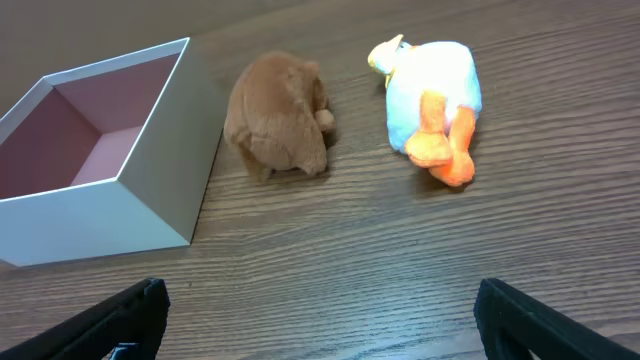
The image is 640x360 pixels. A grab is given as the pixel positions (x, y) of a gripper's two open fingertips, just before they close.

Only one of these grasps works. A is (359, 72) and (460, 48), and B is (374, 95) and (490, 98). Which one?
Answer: B

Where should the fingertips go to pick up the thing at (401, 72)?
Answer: [[375, 111], [480, 76]]

